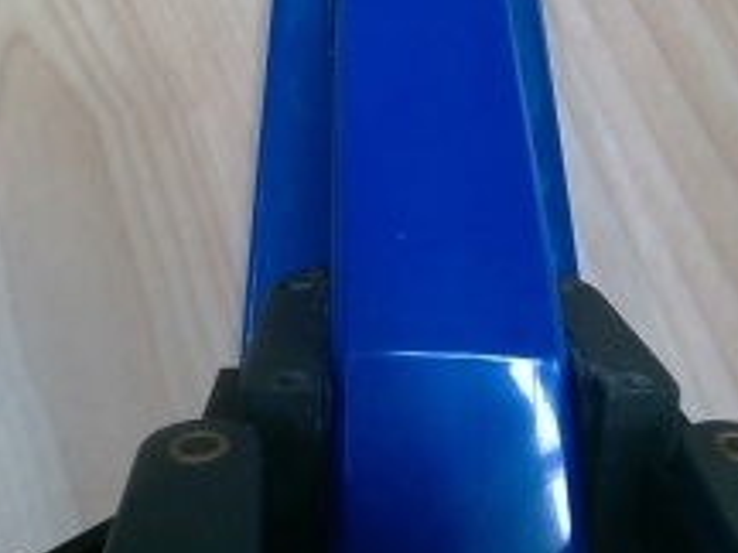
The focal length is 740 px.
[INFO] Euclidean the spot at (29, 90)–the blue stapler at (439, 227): 97 millimeters
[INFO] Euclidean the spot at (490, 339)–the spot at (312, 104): 60 millimeters
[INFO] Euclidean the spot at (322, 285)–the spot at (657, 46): 94 millimeters
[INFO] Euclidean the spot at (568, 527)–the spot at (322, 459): 26 millimeters
